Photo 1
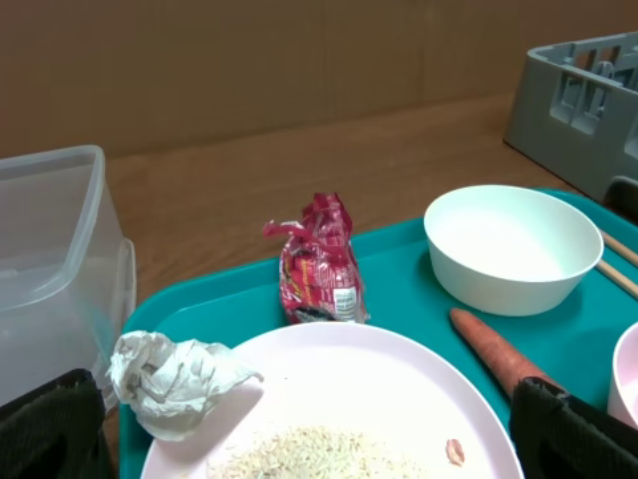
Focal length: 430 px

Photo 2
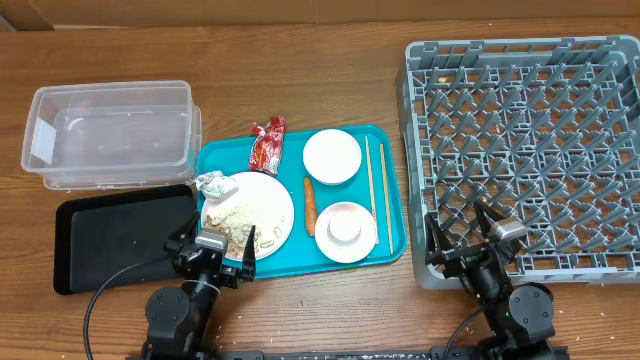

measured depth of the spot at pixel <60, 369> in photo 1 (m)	0.25
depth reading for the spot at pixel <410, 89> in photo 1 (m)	0.64
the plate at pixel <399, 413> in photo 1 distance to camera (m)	0.25
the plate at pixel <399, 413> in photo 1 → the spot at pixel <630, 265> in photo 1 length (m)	0.24
